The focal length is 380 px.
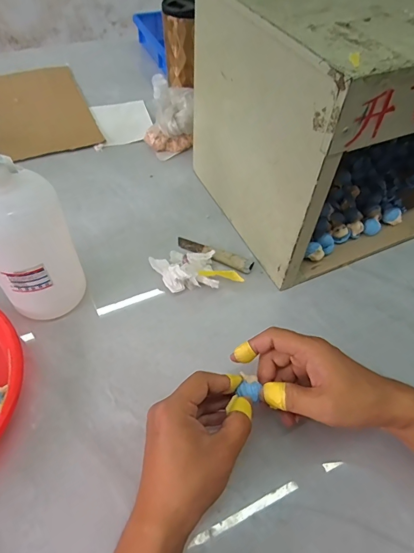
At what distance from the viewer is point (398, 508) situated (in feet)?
1.167

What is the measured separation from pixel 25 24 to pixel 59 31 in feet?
0.467

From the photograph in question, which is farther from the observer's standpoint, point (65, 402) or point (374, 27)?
point (65, 402)

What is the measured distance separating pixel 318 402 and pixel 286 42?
325 mm

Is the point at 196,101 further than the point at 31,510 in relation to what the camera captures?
Yes

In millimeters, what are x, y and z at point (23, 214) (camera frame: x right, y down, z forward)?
(-173, -58, 355)

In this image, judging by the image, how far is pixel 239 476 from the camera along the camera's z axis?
0.371 meters

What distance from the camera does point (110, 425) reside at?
1.298 ft

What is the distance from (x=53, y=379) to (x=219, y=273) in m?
0.238

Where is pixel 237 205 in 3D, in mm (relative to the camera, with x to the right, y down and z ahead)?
(45, -105, 553)

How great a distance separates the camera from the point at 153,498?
29.0 centimetres

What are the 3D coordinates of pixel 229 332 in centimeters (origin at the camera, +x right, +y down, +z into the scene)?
(2.8, 6.9, 46.5)

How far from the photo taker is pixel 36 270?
39.2 centimetres

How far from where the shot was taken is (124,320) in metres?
0.471

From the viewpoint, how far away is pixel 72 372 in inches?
16.81

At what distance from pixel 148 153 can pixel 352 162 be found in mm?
349

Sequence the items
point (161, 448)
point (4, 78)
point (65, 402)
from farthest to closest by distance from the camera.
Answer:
point (4, 78) > point (65, 402) > point (161, 448)

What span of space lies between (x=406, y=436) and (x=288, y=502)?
12.5 centimetres

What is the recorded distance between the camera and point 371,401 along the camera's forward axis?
32.5 centimetres

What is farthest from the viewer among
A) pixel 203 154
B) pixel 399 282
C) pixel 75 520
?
pixel 203 154

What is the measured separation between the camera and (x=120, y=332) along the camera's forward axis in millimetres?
460

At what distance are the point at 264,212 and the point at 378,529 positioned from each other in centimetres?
35.5

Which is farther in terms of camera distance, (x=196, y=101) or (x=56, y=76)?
(x=56, y=76)
